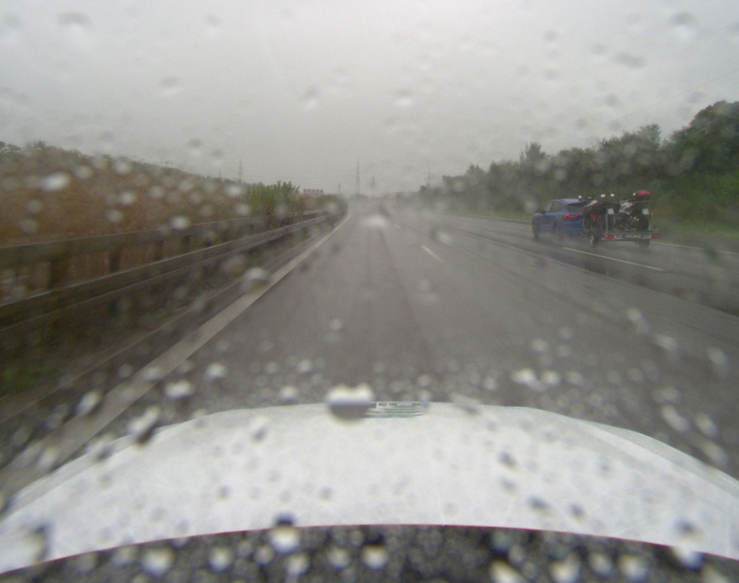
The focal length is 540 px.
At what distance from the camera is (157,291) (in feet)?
28.1

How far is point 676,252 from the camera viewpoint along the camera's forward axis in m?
15.1

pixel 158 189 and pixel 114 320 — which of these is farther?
pixel 158 189

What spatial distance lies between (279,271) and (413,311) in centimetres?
534

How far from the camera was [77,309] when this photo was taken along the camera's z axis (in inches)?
201

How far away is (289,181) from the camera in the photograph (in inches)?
793

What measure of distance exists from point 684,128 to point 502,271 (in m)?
30.4

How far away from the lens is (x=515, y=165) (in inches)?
2874

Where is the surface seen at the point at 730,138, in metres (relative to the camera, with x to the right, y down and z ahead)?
(20.14, -8.43, 28.95)

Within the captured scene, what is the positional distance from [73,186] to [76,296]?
1.65 meters

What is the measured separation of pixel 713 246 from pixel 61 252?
15.1 m

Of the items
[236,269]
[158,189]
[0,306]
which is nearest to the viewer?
[0,306]

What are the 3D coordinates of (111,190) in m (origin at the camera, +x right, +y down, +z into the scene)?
(-3.72, -1.45, 7.57)

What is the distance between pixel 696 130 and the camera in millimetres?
28836

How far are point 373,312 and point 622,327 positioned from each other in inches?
124

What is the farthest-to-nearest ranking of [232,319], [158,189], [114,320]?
[158,189], [232,319], [114,320]

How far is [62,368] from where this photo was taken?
4.80 metres

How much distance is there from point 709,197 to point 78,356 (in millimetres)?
30995

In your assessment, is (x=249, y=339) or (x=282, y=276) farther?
(x=282, y=276)

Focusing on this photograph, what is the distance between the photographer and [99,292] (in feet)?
19.6

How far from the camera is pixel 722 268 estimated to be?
11503mm

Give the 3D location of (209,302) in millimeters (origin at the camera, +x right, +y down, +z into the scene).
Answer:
(-2324, 123, 7874)

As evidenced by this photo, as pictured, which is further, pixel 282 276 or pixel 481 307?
pixel 282 276
